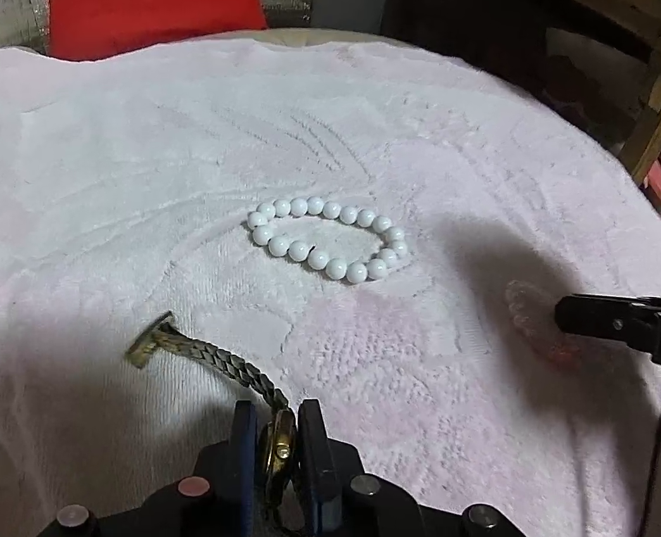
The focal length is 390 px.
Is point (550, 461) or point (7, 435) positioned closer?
point (7, 435)

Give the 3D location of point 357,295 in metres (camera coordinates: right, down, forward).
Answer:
(0.012, 0.012, 0.178)

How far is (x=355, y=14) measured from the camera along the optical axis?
919mm

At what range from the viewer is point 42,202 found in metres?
0.196

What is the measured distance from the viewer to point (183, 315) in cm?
15.8

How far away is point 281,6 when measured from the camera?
2.668 ft

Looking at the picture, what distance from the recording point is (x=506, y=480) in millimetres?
130

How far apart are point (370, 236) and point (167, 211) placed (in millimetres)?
110

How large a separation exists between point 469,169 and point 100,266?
0.856ft

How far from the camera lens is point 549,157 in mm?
339

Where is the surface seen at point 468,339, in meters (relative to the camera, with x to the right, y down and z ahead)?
(0.066, 0.032, 0.173)

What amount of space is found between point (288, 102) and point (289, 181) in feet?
0.379

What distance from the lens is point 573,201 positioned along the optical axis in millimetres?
295

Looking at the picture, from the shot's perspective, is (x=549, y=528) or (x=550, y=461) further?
(x=550, y=461)

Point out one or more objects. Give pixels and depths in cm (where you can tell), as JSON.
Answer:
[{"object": "pale pink towel", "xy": [81, 193], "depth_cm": 20.5}, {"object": "white bead bracelet", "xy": [328, 246]}, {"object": "gold watch", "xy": [280, 447], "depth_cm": 10.3}]

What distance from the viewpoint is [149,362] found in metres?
0.141

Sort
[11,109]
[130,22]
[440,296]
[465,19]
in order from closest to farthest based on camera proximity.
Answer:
1. [440,296]
2. [11,109]
3. [130,22]
4. [465,19]

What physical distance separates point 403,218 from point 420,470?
0.138 meters
